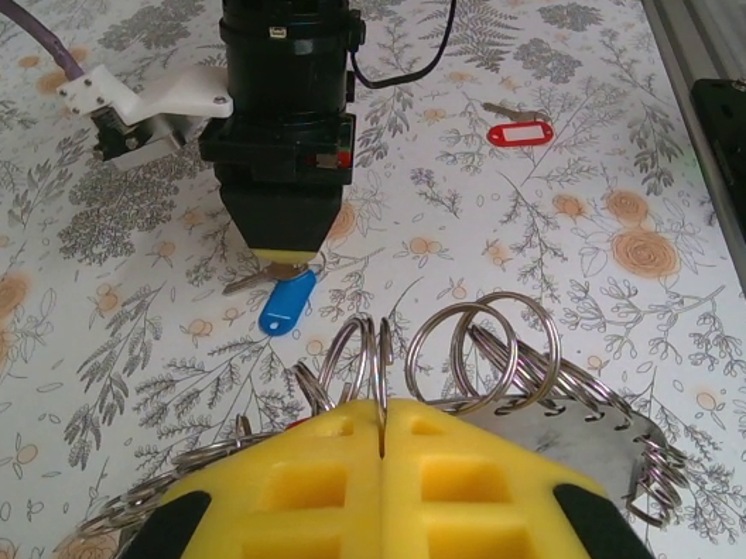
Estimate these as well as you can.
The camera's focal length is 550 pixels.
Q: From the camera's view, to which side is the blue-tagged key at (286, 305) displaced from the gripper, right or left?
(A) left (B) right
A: (A)
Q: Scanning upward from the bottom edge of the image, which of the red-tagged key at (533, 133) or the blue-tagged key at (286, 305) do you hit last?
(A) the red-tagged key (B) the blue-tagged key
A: (A)
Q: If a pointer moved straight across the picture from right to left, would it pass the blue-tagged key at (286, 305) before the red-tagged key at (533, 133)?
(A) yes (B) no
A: (B)
